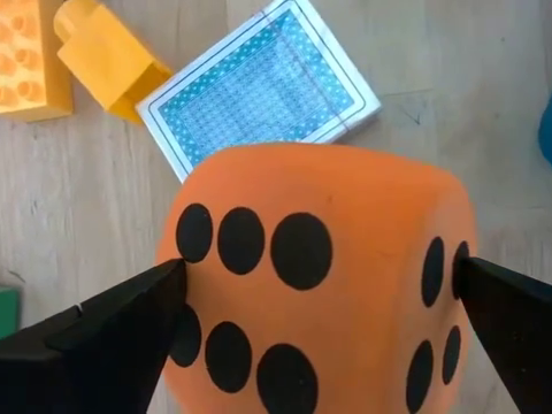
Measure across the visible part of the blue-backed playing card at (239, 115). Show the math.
True span: about 8.1 cm
Edge pixels: (170, 165), (341, 45)
Span in the image = sqrt((341 - 170)^2 + (165 - 45)^2) = 209 px
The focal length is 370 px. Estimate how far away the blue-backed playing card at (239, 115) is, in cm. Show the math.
Distance from the camera = focal length * true span / span in the image = 370 * 8.1 / 209 = 14.3 cm
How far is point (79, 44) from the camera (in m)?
0.14
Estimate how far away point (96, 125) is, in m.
0.17
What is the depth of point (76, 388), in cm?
6.1
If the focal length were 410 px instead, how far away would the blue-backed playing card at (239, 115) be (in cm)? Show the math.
Distance from the camera = focal length * true span / span in the image = 410 * 8.1 / 209 = 15.9 cm
